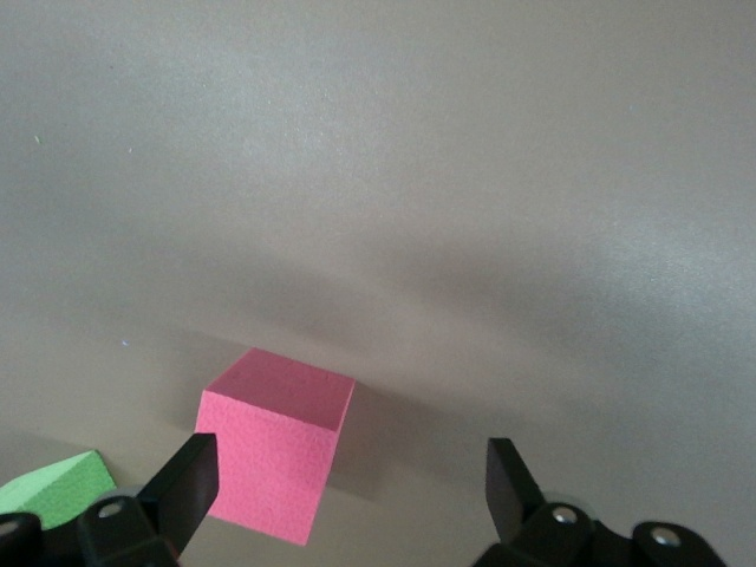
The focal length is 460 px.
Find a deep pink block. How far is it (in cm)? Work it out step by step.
Location: (274, 455)
Edge pixels: (237, 523), (289, 359)
Span in pixels = √((289 - 237)² + (523 - 359)²) = 172 px
Actual span ≈ 8.0 cm
Distance = focal length × actual span / span in pixels = 460 × 8.0 / 172 = 21.4 cm
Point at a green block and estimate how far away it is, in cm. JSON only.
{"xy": [52, 491], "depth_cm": 24.0}
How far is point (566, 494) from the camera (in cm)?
25.1
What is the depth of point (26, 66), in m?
0.231
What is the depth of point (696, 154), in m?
0.213
